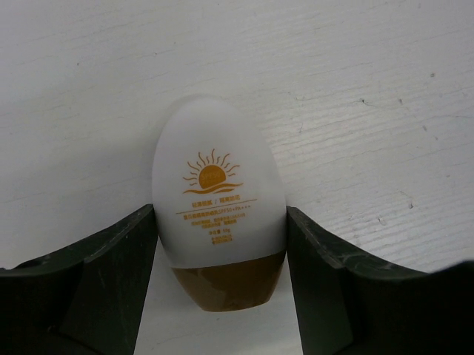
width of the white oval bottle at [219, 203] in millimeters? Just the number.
59
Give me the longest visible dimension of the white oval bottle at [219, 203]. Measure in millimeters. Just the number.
99
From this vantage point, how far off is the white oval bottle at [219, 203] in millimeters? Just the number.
123
